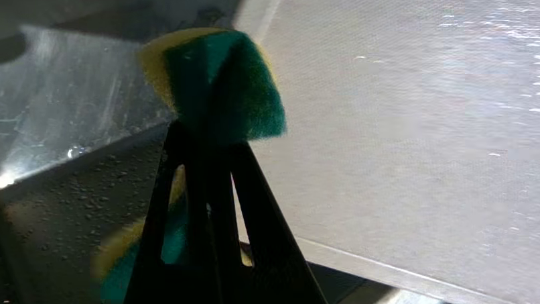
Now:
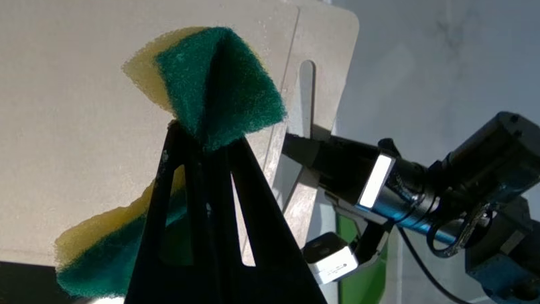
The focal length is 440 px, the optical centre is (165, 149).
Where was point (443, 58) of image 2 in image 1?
out of view
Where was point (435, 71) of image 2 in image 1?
out of view
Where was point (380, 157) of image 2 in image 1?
out of view
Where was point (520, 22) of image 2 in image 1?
out of view
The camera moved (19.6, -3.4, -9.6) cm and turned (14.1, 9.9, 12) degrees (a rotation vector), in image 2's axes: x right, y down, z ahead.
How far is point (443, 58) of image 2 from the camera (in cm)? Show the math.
In image 1: out of view, so can't triangulate
Depth by eye ≈ 63.4 cm
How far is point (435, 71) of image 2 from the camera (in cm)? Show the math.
In image 1: out of view, so can't triangulate
Depth by eye ≈ 64.9 cm
